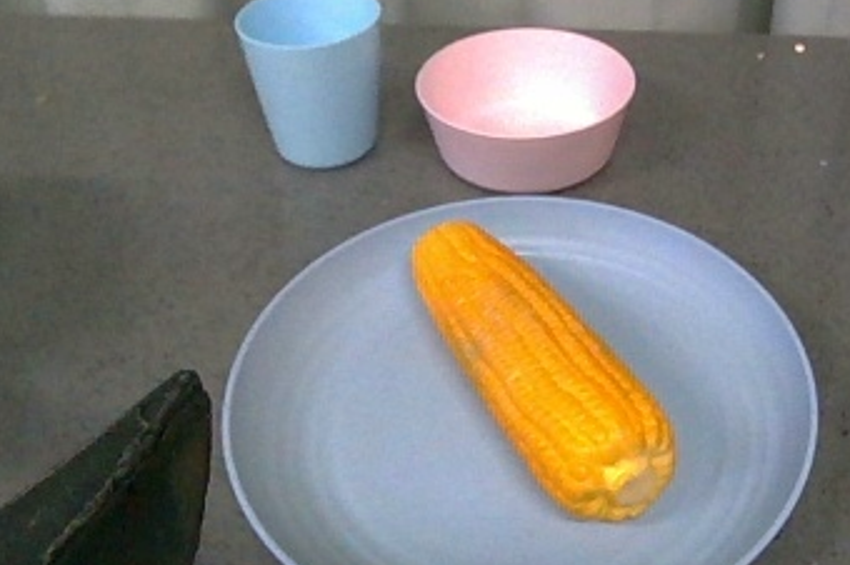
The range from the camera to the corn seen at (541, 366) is 36 centimetres.
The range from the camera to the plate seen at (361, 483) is 37 centimetres.
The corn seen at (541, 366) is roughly 5 centimetres across.
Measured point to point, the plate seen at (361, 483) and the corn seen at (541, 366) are 8 centimetres apart.
